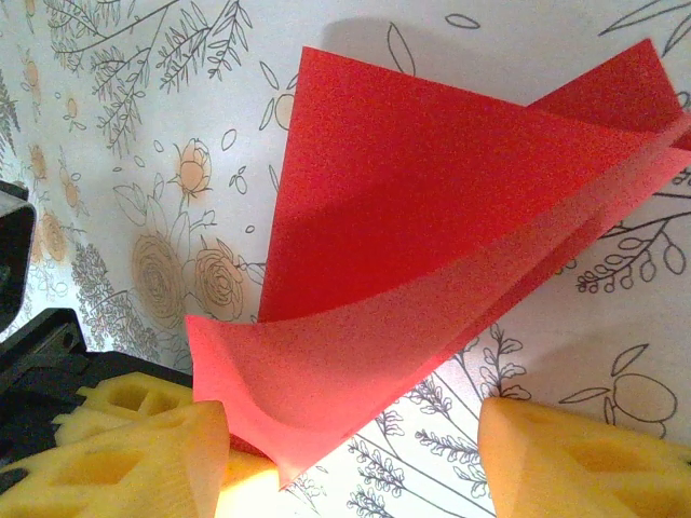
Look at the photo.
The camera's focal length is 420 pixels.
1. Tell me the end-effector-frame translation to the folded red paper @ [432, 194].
1.6 cm right, then 4.7 cm up, then 1.5 cm forward.
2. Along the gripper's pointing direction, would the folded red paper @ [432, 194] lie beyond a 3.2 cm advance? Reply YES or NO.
NO.
